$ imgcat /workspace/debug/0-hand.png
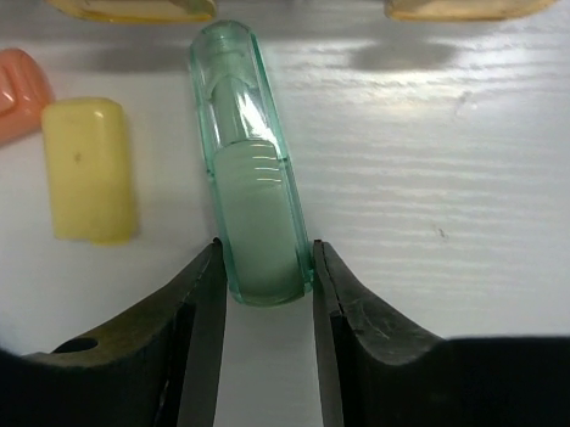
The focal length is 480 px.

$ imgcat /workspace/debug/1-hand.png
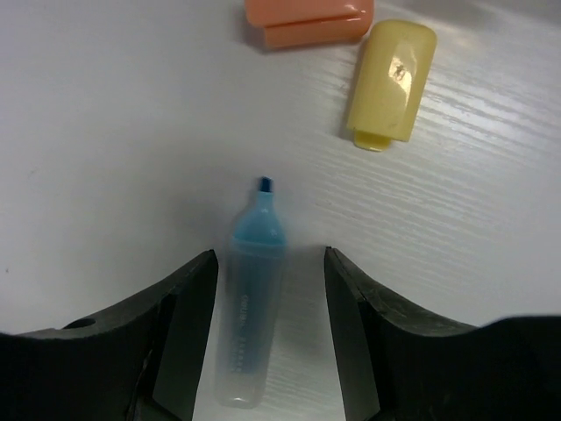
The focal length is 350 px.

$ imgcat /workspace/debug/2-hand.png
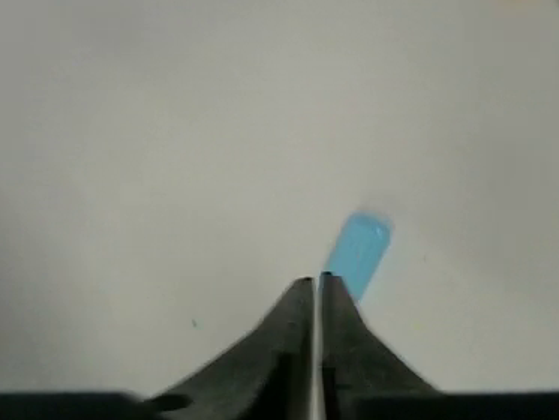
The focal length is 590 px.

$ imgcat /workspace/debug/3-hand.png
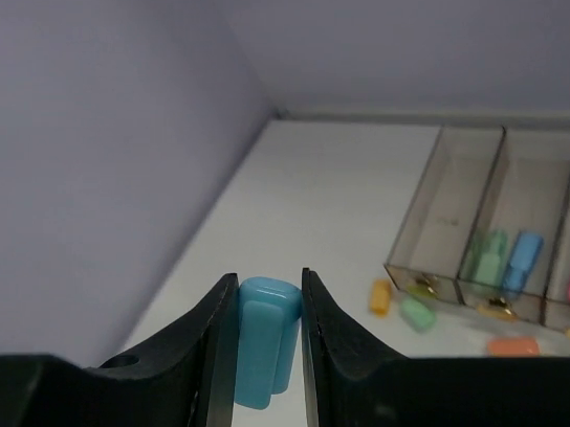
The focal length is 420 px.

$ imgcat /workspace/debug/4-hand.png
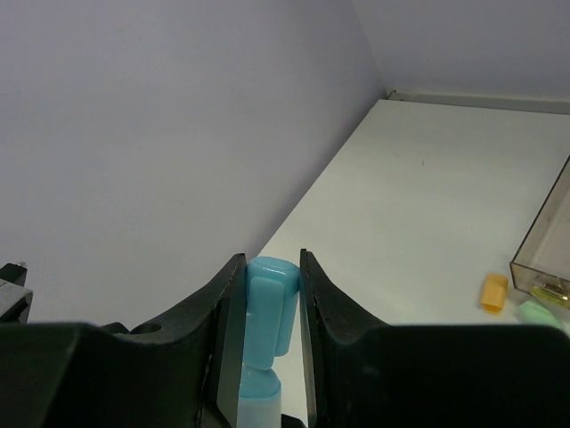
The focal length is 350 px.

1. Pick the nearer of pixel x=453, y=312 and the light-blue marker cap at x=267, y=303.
The light-blue marker cap at x=267, y=303.
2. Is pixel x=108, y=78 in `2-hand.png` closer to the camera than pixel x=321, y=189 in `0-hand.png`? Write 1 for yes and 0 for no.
0
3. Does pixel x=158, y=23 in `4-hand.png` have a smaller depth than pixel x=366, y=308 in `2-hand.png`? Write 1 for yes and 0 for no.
0
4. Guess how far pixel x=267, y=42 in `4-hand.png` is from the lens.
56.5 centimetres.
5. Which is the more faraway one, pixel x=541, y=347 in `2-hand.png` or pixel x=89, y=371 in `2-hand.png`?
Pixel x=89, y=371 in `2-hand.png`.
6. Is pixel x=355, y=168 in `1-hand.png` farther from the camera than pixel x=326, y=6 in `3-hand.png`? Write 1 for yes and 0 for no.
0
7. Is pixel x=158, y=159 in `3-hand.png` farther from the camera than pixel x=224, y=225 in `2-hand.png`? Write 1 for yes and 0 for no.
1
